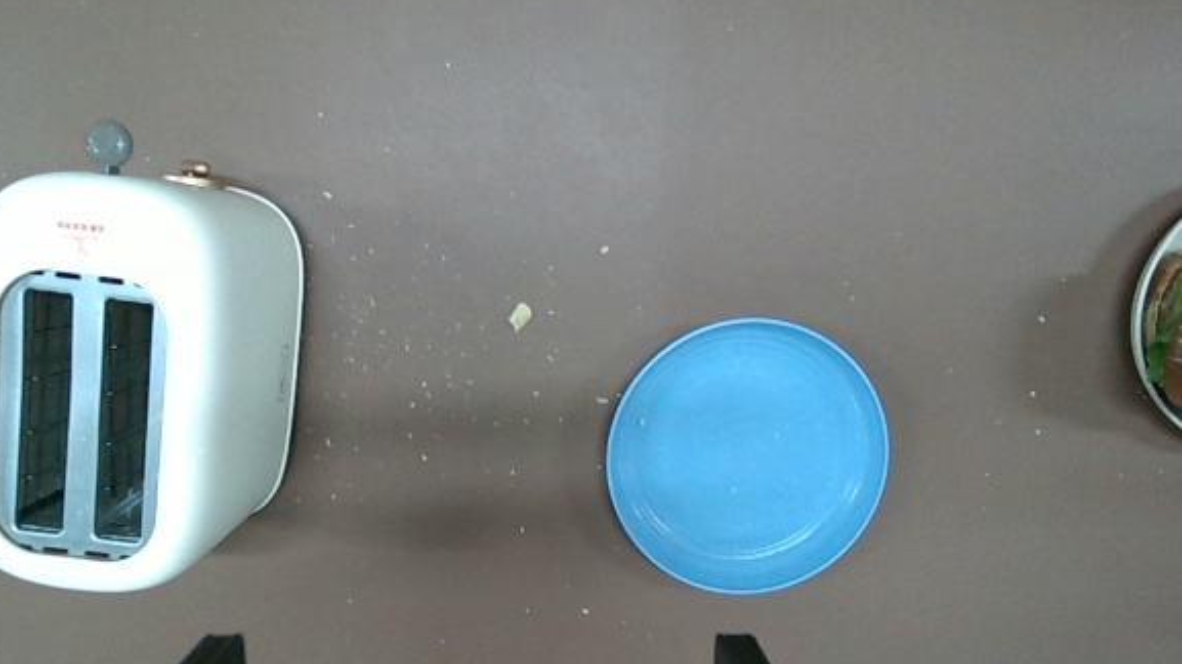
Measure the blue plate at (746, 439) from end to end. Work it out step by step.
Physical size ≈ 19.7 cm
Endpoints: (607, 457), (888, 457)
Size in pixels = 888 - 607 = 281 px
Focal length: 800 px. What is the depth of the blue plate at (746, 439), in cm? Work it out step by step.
Depth = focal length * physical size / size in pixels = 800 * 19.7 / 281 = 56.1 cm
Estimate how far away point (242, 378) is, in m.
0.446
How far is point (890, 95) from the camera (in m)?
0.541
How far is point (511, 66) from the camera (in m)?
0.538
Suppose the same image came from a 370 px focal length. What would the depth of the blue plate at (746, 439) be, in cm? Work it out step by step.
Depth = focal length * physical size / size in pixels = 370 * 19.7 / 281 = 25.9 cm
